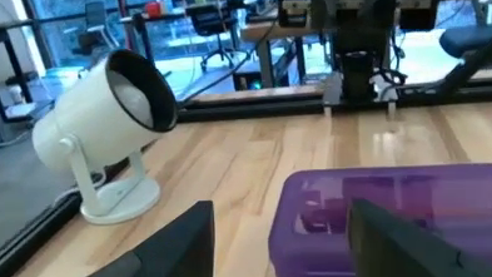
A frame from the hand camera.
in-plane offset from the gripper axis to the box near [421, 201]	right by 5 inches, then down by 4 inches
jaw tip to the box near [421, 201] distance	11 inches
